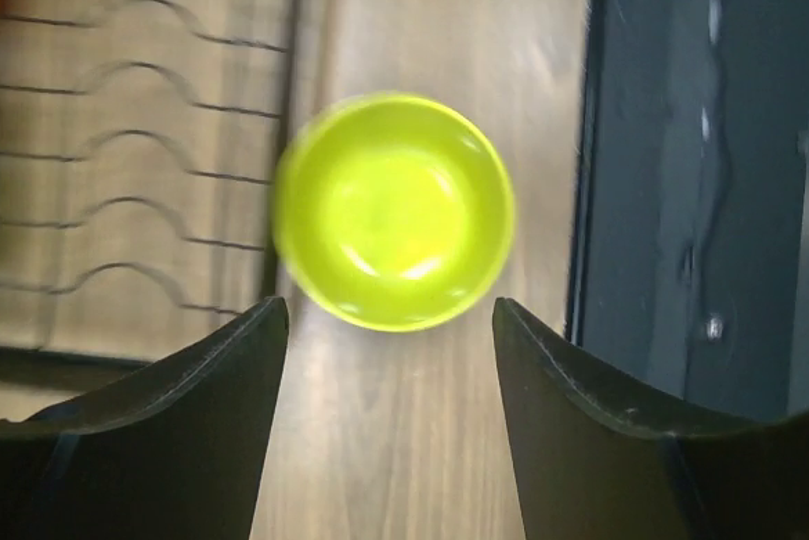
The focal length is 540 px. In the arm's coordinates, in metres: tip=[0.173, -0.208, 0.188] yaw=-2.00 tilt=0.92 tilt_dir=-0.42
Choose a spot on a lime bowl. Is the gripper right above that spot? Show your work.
Lime bowl: pixel (394, 207)
Where the gripper would land: (404, 288)
Gap right in the picture ≈ -0.006 m
Gap up in the picture ≈ 0.044 m
Picture right, in the arm's axes = (cos(yaw), sin(yaw)) = (cos(-2.00), sin(-2.00)) = (-0.416, -0.909)
Picture up, in the arm's axes = (-sin(yaw), cos(yaw)) = (0.909, -0.416)
Move = gap right × picture right + gap up × picture up = -0.006 × (-0.416, -0.909) + 0.044 × (0.909, -0.416) = (0.042, -0.013) m
Target = tip + move = (0.173, -0.208) + (0.042, -0.013) = (0.215, -0.221) m
Distance to move = √(0.042² + (-0.013)²) = 0.044 m
Lined up (within 0.02 m)? 0.044 ≥ 0.02, so no
